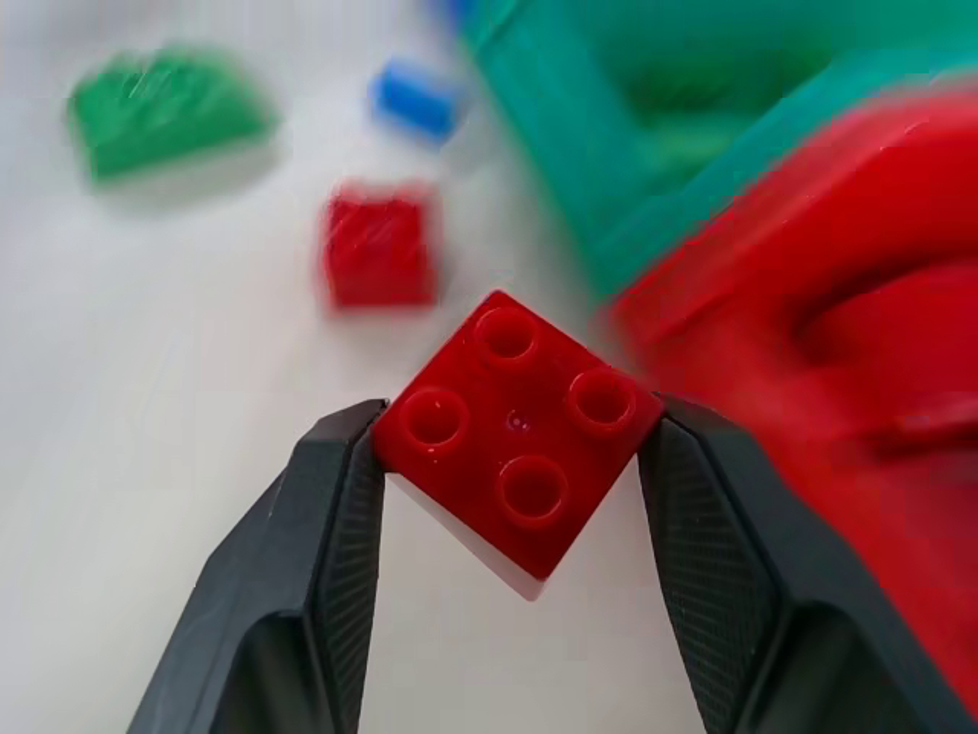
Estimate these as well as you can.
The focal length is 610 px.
[request] Not the length, the width: how wide is the small blue block at x=416, y=98 in centimeters?
[reply] 1.8 cm.
[request] which one closer to camera, the larger red block at x=517, y=428 or the small blue block at x=416, y=98?
A: the larger red block B: the small blue block
[reply] A
[request] Tell me the distance from the viewpoint to the green block at x=161, y=107.
A: 10.0 cm B: 19.3 cm
[reply] B
[request] What's the biggest dimension of the green block at x=161, y=107?
A: 3.6 cm B: 5.7 cm C: 2.3 cm D: 8.9 cm
[reply] B
[request] 2 cm wide hole, the larger red block at x=517, y=428 pass or not
A: Yes B: No
[reply] B
[request] width of the green block at x=161, y=107?
A: 3.5 cm B: 6.1 cm C: 2.0 cm D: 1.1 cm
[reply] A
